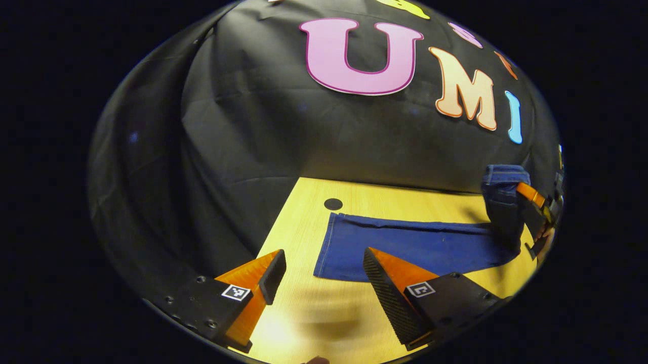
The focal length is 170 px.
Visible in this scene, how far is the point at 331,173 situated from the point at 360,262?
1.190 ft

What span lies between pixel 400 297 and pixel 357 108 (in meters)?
0.479

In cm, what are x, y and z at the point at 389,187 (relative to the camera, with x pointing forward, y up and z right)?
(58.2, -1.3, 24.8)

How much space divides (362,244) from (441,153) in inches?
17.21

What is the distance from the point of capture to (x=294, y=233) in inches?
15.26

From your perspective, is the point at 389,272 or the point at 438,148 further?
the point at 438,148

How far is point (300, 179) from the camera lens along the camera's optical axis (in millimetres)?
614

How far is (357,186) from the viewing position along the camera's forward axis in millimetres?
583

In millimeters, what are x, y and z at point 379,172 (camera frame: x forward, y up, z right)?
(552, 50, 200)

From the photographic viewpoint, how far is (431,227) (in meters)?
0.373

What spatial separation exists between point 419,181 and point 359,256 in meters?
0.413

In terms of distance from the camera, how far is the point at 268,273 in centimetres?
9.5

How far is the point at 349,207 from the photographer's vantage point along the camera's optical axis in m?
0.482

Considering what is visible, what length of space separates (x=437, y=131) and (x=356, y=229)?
43.1 cm

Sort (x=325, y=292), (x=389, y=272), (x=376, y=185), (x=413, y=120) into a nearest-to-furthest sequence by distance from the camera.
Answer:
(x=389, y=272) < (x=325, y=292) < (x=413, y=120) < (x=376, y=185)

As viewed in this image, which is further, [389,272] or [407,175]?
[407,175]

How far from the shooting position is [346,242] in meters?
0.366

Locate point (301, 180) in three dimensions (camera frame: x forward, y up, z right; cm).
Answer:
(61.2, 1.8, -8.5)

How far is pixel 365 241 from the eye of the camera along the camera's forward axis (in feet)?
1.205

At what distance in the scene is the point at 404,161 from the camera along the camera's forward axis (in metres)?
0.504

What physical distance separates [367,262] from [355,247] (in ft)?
0.807

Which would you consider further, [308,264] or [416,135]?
[416,135]

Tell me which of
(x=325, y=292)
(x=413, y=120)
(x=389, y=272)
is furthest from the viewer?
(x=413, y=120)
